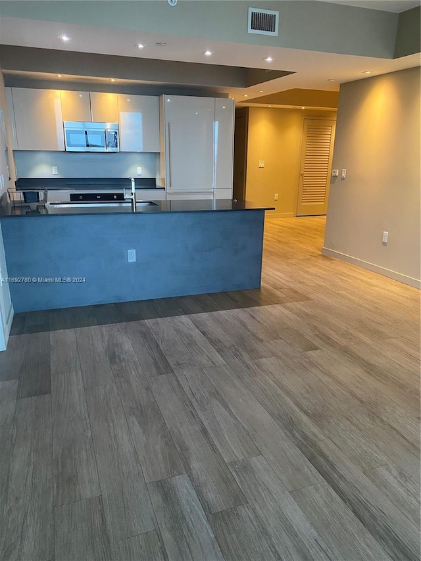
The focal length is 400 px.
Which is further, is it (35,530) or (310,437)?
(310,437)

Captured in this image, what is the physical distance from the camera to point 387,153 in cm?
479

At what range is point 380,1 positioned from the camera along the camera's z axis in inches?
139

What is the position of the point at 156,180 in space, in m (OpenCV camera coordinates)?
(-0.87, -1.62, 6.54)

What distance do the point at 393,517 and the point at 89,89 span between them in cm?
598

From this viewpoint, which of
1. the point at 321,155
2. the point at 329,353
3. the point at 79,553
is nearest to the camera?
the point at 79,553

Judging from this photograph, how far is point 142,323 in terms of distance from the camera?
11.4ft

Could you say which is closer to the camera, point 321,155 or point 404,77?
point 404,77

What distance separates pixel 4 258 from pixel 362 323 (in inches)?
125

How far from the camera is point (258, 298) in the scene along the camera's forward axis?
4137 millimetres

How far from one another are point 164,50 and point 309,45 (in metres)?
1.31

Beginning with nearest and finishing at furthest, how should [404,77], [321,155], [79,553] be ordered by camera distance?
[79,553]
[404,77]
[321,155]

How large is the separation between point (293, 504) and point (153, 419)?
2.84 ft

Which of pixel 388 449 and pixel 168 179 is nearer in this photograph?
pixel 388 449

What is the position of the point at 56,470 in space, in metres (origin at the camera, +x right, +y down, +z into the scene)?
(-0.70, 0.87, 1.85)

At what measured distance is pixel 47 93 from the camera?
17.7 feet

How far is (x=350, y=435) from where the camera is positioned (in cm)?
212

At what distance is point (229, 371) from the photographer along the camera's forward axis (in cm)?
272

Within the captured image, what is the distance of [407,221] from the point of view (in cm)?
461

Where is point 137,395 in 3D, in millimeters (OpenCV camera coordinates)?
(-439, 695, 2430)

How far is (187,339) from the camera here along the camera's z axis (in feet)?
10.5

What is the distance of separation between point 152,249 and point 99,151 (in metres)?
2.69

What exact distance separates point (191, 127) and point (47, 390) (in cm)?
449
